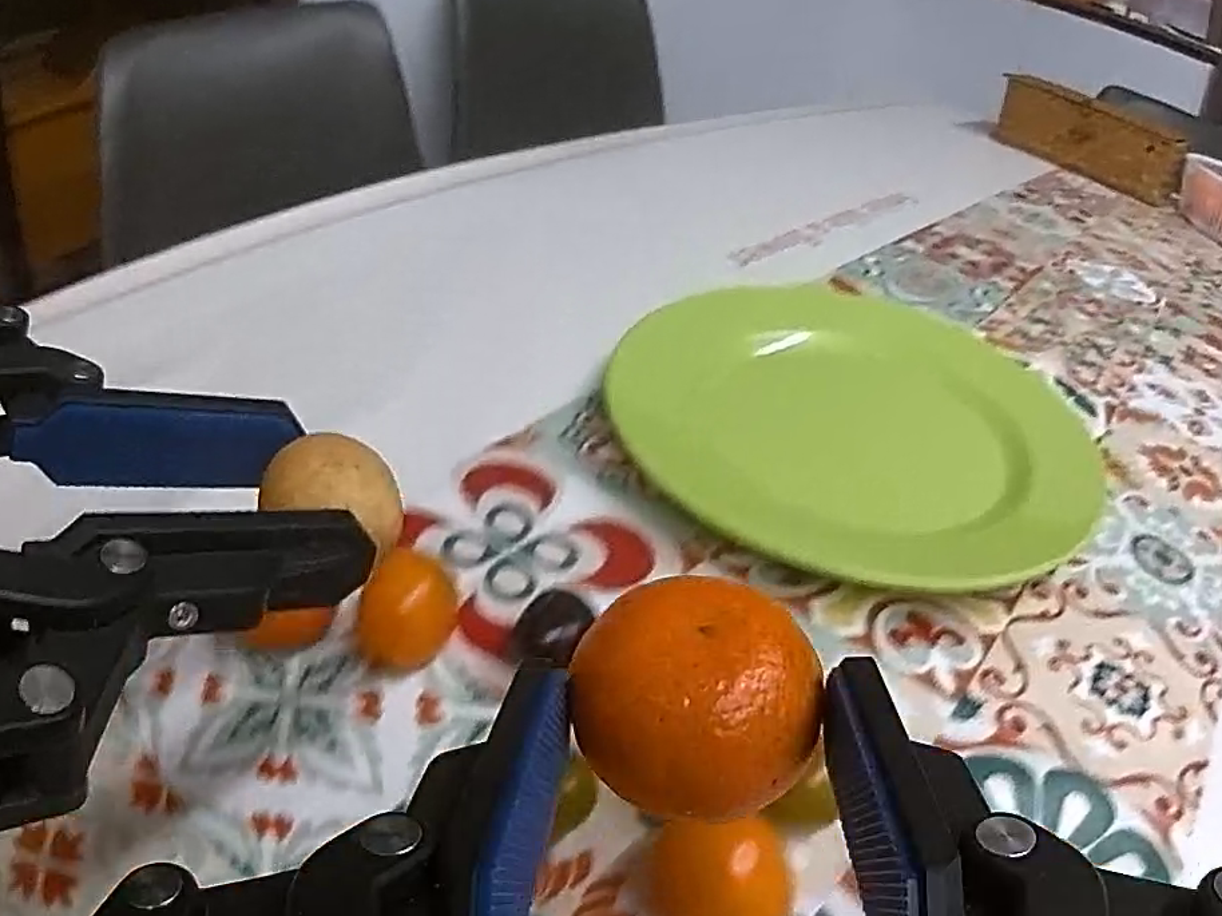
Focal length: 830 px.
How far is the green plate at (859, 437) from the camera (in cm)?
34.7
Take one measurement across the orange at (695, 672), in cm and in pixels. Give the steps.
Real size ≈ 3.6 cm
Opposite edges: (695, 577), (695, 819)
Size in the image = 819 − 577 = 242 px
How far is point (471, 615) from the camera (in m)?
0.250
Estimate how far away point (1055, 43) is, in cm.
169.2
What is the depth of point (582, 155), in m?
0.659
